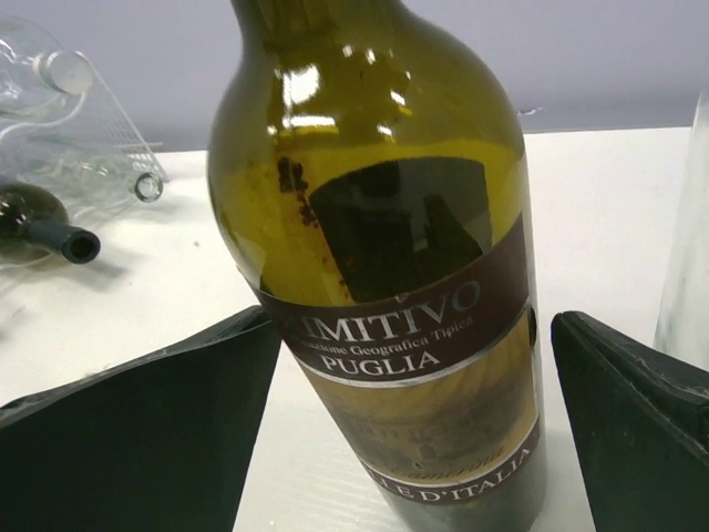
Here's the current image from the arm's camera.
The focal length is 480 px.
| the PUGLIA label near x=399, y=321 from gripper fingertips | 0.047 meters |
